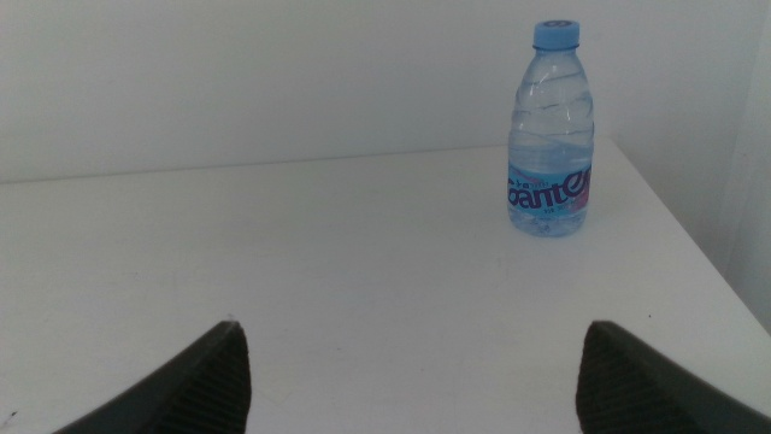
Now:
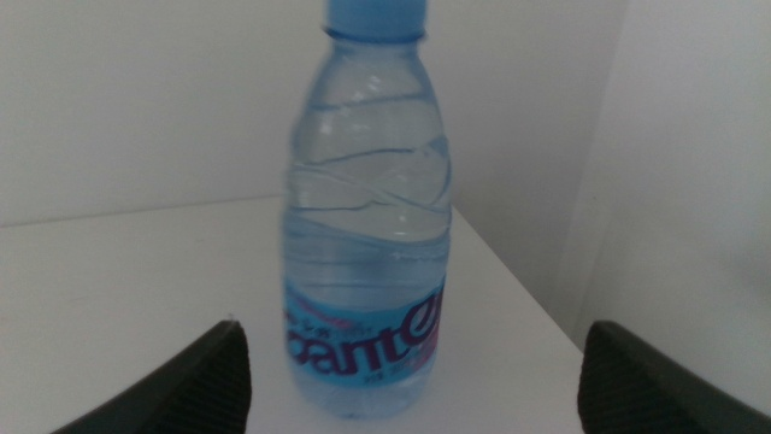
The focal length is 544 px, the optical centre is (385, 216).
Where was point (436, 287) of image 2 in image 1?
[583, 168]
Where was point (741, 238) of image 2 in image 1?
out of view
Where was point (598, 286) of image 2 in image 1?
[745, 221]
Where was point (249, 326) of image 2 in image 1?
[488, 202]
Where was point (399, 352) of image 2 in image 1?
[562, 198]
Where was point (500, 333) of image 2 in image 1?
[632, 214]
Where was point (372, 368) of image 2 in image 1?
[548, 205]
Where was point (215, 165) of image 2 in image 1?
[469, 126]
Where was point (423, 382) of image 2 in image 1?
[577, 224]
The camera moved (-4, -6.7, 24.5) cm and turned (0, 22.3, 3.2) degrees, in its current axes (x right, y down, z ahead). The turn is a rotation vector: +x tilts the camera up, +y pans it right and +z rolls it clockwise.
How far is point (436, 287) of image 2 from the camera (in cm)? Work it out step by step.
Match in image 1: (583, 168)
Lens distortion: small
With the camera's turn undone = (583, 168) rotated by (0, -22.3, -3.2) degrees = (360, 166)
Parallax in y = 166 − 287 = -121 px
Pixels from centre = 166 − 216 = -50 px
Depth = (focal length × move down − pixels from centre × move ahead) / parallax = (544 × (-6.7) − (-50) × 24.5) / (-121) = (-3644.8 − (-1225)) / (-121) = -2419.8 / (-121) = 20.0 cm
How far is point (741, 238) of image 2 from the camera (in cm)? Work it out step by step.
Match in image 1: out of view, so can't triangulate
Estimated depth ≈ 31.8 cm
